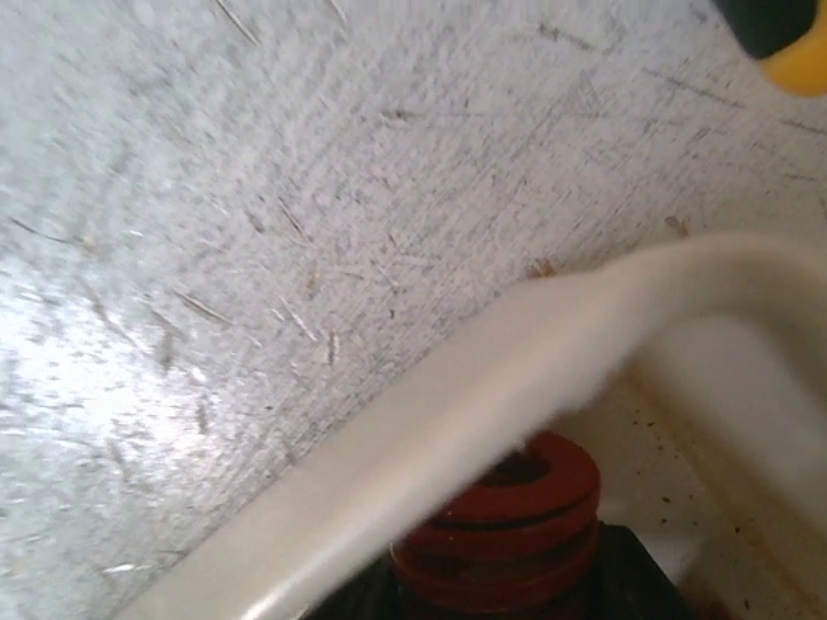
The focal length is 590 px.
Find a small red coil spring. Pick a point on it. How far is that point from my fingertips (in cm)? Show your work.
Where the fingertips would meet: at (484, 561), depth: about 9.6 cm
Small red coil spring: at (494, 602), depth: about 7.4 cm
Forward = object depth - fingertip depth = 7.4 - 9.6 = -2.2 cm
Right of the fingertips: about 0.1 cm
Down from the fingertips: about -0.2 cm
Distance = sqrt(forward^2 + right^2 + down^2) = sqrt((-2.2)^2 + 0.1^2 + (-0.2)^2) = 2.2 cm
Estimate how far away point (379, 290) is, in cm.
9.7
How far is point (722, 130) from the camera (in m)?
0.09
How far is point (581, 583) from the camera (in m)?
0.08
